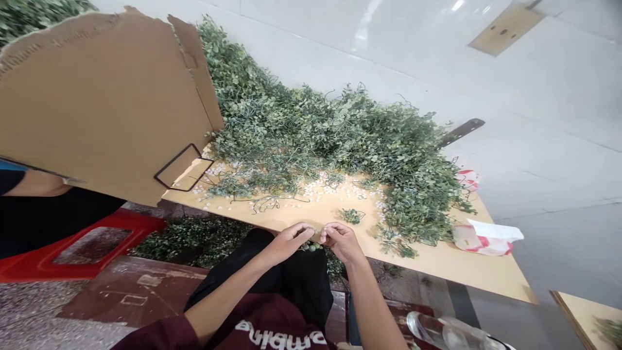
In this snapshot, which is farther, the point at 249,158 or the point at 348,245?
the point at 249,158

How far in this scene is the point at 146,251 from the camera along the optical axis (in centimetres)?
82.3

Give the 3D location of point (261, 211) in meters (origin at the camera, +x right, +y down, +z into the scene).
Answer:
(-0.117, 0.132, 0.421)

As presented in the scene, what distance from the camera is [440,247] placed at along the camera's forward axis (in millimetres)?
481

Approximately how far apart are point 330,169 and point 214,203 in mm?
390

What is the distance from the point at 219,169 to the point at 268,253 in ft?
1.14

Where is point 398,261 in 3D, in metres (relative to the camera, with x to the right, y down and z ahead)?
(0.267, 0.323, 0.435)

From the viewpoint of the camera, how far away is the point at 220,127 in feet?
1.61

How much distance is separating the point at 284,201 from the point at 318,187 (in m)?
0.13

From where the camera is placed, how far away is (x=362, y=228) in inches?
18.78

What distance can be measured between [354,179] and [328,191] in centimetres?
13.8

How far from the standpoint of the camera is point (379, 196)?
56.8 centimetres

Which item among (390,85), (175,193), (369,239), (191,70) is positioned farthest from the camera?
(390,85)

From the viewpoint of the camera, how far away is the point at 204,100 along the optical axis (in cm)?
39.2

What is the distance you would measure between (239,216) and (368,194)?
17.10 inches

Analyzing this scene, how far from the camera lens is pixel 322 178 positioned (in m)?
0.55

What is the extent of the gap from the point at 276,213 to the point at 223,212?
0.14 meters

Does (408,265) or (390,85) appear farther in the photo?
(390,85)

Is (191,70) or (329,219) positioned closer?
(191,70)

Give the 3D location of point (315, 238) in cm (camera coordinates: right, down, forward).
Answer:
(2.7, 20.2, 37.1)

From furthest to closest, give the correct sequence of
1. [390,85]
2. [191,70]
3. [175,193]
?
1. [390,85]
2. [175,193]
3. [191,70]

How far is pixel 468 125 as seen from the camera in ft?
1.85

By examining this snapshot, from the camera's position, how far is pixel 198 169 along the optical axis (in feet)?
1.53
